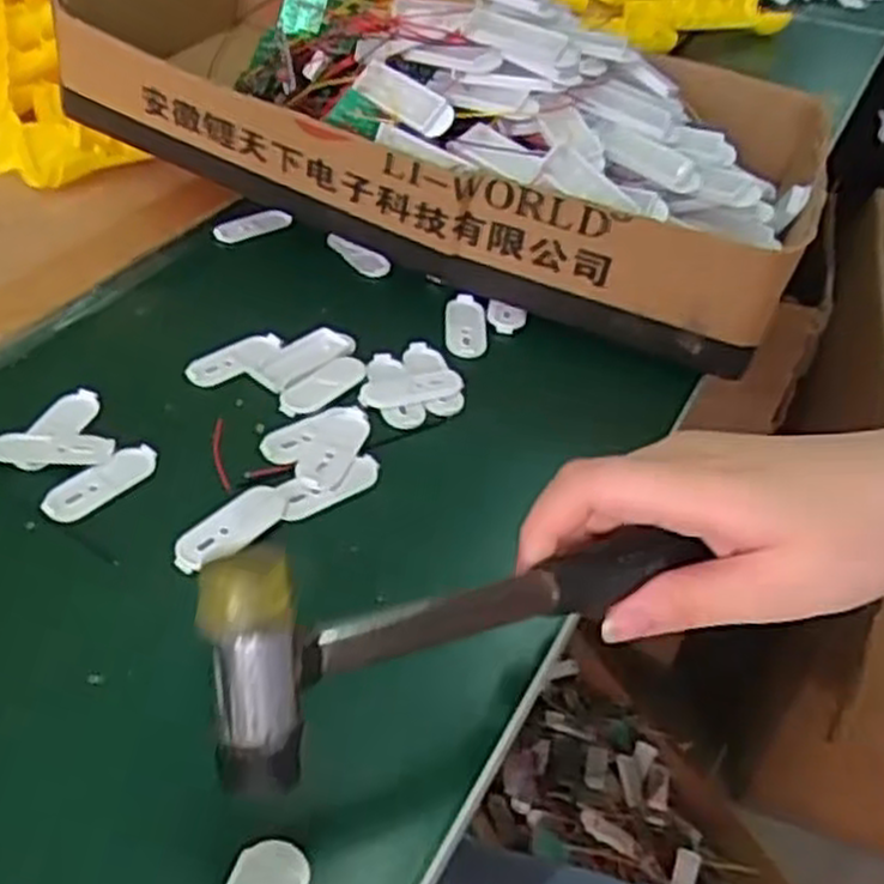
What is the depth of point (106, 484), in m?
0.378
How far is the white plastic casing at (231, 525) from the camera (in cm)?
36.1
